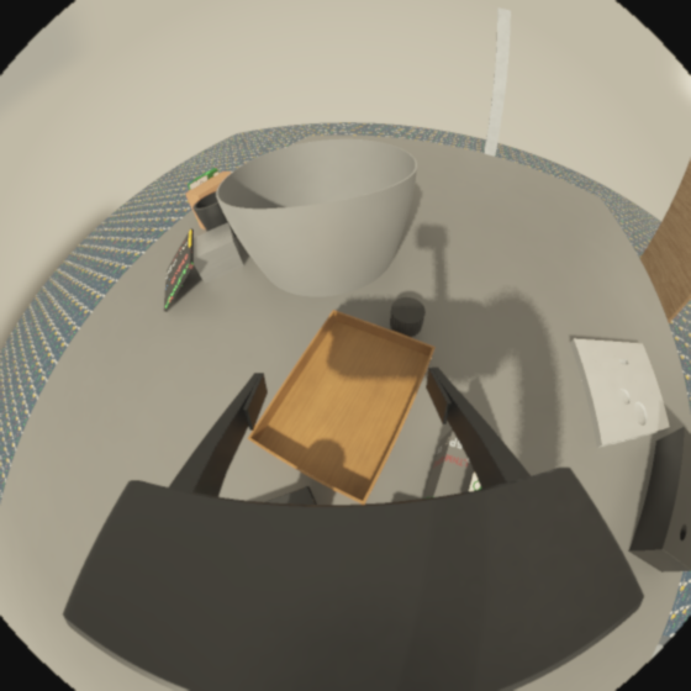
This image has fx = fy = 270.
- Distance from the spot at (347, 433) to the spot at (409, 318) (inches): 5.0 inches
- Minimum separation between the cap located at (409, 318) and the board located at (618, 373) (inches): 7.9 inches
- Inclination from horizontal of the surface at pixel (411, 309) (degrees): 0°
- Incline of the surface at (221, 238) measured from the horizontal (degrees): 1°
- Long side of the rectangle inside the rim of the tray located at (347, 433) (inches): 6.1 inches
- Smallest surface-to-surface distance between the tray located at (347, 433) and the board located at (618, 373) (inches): 7.6 inches
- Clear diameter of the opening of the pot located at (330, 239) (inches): 9.2 inches
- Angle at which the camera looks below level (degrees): 57°
